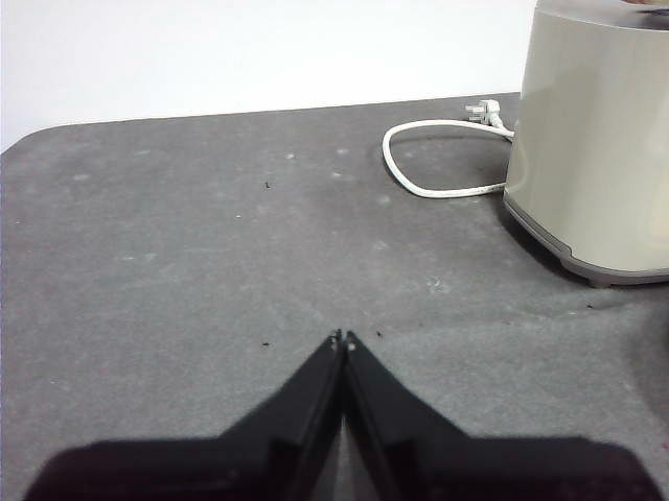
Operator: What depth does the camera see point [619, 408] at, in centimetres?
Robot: about 25.5 centimeters
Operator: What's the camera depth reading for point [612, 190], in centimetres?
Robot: about 29.8 centimeters
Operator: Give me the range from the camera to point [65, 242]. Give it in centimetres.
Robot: about 41.7 centimeters
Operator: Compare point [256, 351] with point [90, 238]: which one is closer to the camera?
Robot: point [256, 351]
